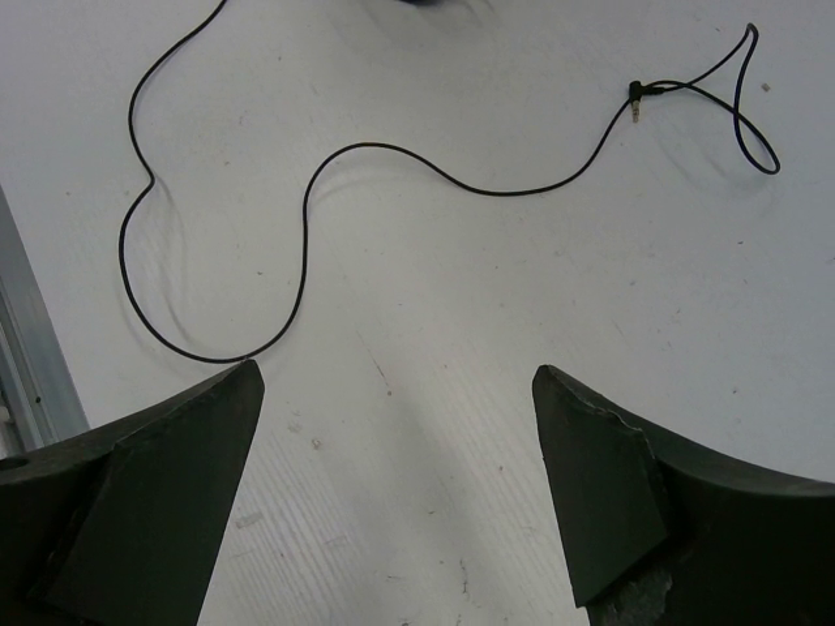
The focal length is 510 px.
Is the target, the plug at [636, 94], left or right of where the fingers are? Right, no doubt.
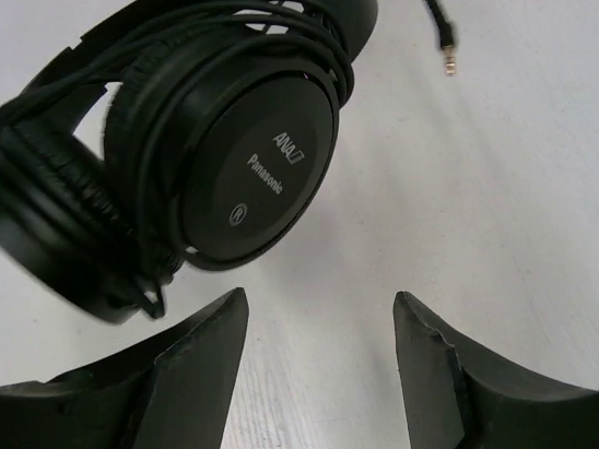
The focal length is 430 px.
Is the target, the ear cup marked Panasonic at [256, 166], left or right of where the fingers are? Left, no doubt.
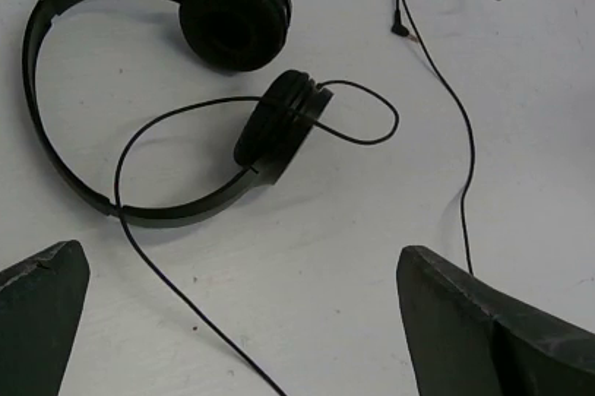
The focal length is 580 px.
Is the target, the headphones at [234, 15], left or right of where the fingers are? Left, no doubt.
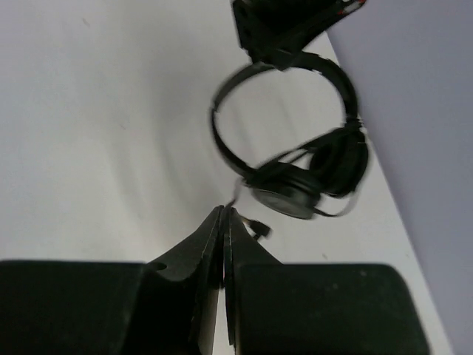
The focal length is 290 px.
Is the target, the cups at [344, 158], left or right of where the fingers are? Right, no doubt.
